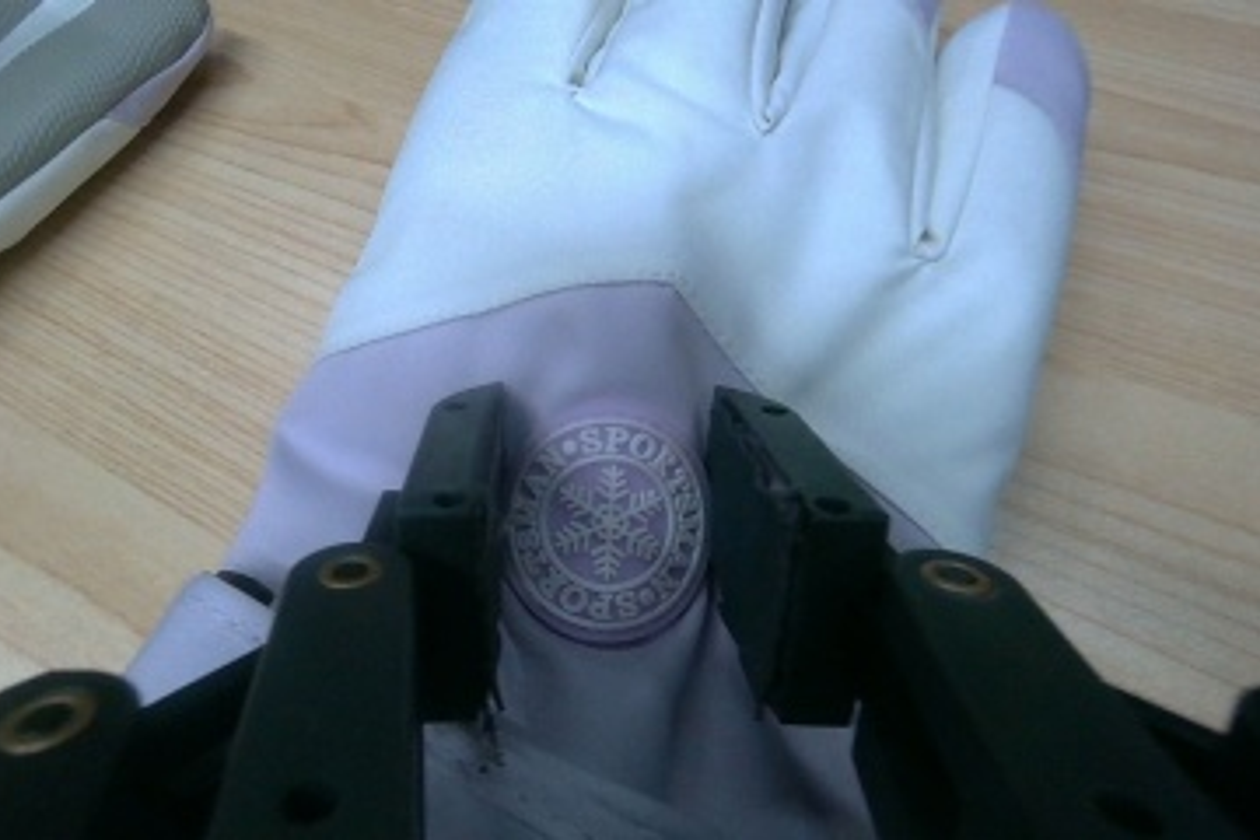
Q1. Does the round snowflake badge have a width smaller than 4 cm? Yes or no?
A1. Yes.

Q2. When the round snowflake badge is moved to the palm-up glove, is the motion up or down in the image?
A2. up

